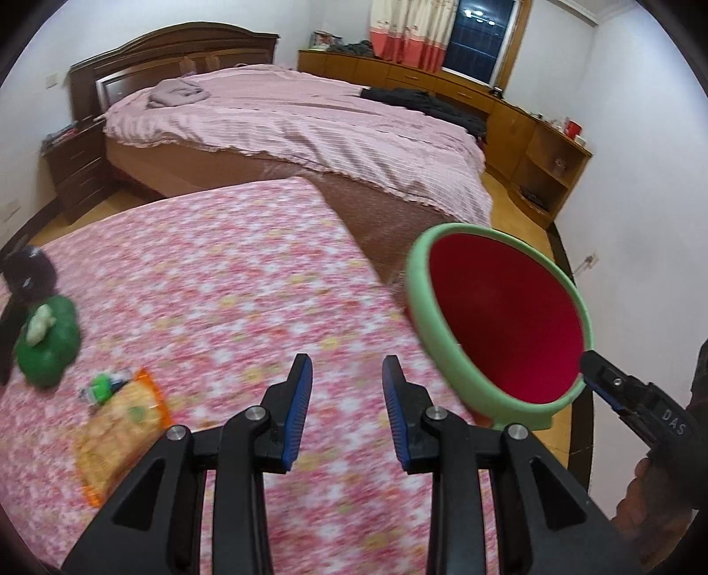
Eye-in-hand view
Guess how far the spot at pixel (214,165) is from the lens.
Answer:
About 724mm
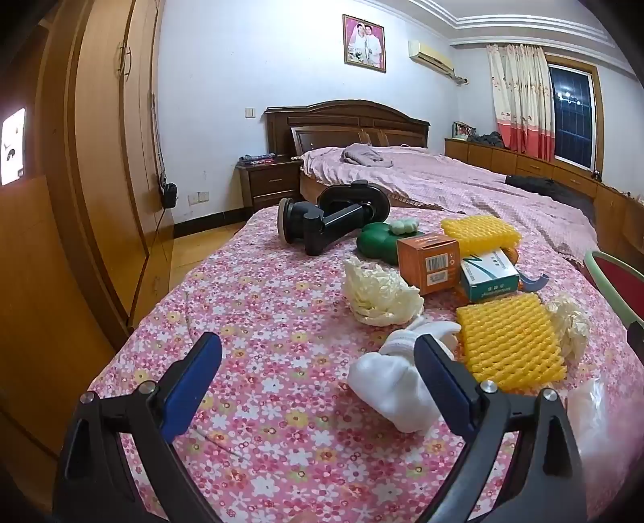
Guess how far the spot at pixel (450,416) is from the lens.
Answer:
About 66mm
